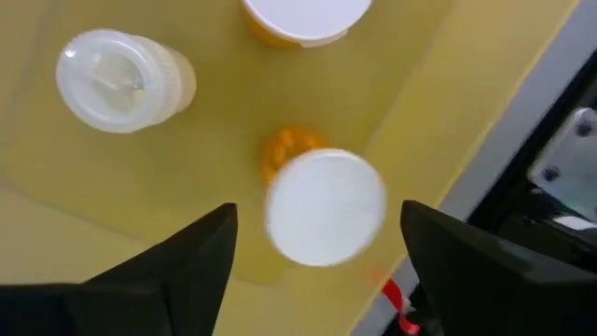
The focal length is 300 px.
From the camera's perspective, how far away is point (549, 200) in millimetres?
178

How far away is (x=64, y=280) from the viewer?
0.594ft

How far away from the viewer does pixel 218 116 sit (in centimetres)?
16.2

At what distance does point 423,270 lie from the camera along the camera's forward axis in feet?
0.319

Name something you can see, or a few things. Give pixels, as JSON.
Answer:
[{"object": "clear bottle", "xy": [124, 78]}]

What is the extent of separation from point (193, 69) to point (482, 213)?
195 mm

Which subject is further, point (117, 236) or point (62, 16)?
point (117, 236)

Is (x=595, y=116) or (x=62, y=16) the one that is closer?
(x=62, y=16)

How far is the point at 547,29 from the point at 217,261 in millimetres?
140

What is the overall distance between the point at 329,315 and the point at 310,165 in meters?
0.082

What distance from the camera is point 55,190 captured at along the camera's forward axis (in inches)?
6.41

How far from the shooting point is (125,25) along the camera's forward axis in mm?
144

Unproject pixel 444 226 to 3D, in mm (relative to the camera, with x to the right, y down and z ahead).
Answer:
(42, 17, 86)

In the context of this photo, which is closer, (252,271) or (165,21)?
(165,21)

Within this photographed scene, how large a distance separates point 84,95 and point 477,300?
126mm

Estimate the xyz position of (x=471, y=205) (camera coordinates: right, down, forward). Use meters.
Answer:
(0.113, 0.026, 0.195)

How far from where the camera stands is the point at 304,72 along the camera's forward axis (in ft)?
0.526

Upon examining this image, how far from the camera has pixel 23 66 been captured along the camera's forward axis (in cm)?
14.6
